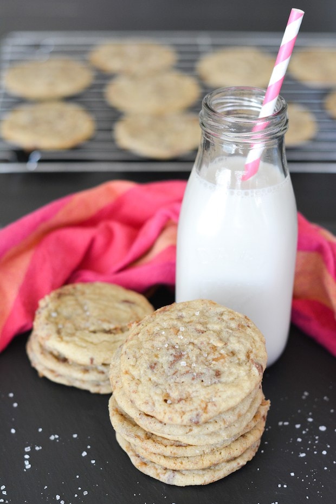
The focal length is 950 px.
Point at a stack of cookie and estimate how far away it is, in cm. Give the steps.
Location: (190, 392)
Endpoints: (179, 485), (201, 299)
Span in pixels = √((201 − 179)² + (485 − 299)²) = 187 px
True span ≈ 9.2 cm
Depth = focal length × true span ÷ span in pixels = 950 × 9.2 ÷ 187 = 46.7 cm
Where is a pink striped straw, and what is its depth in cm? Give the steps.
Location: (274, 85)
Endpoints: (246, 179), (298, 8)
Span in pixels = √((298 − 246)² + (179 − 8)²) = 179 px
True span ≈ 9.0 cm
Depth = focal length × true span ÷ span in pixels = 950 × 9.0 ÷ 179 = 47.8 cm
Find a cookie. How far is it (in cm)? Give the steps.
Location: (174, 443)
Endpoints: (115, 431), (265, 419)
Span in pixels = √((265 − 115)² + (431 − 419)²) = 150 px
True span ≈ 7.3 cm
Depth = focal length × true span ÷ span in pixels = 950 × 7.3 ÷ 150 = 46.2 cm
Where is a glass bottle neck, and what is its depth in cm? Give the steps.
Location: (241, 138)
Endpoints: (231, 88), (251, 187)
Span in pixels = √((251 − 231)² + (187 − 88)²) = 101 px
True span ≈ 5.4 cm
Depth = focal length × true span ÷ span in pixels = 950 × 5.4 ÷ 101 = 50.8 cm
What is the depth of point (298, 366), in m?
0.56
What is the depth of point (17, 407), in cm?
53.4
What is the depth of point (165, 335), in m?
0.48
